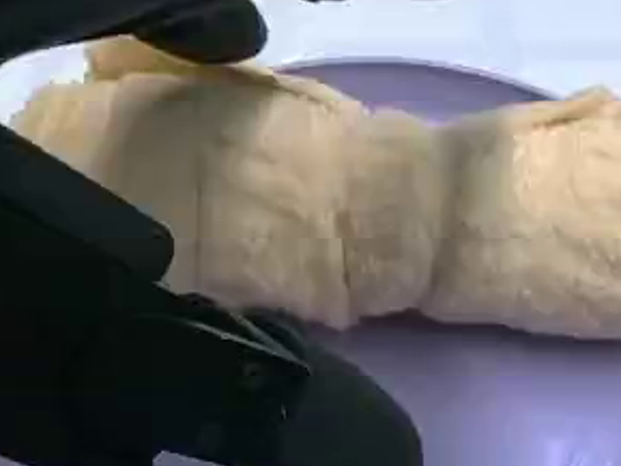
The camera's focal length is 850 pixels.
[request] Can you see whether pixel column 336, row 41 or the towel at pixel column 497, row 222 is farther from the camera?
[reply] pixel column 336, row 41
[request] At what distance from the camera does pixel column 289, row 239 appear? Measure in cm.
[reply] 20.0 centimeters
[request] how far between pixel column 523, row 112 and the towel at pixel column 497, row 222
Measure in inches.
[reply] 1.2 inches
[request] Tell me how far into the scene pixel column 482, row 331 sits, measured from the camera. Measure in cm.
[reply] 23.4 centimeters
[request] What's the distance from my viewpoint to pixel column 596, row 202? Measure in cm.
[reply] 19.6 centimeters
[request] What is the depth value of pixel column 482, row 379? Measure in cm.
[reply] 22.5 centimeters
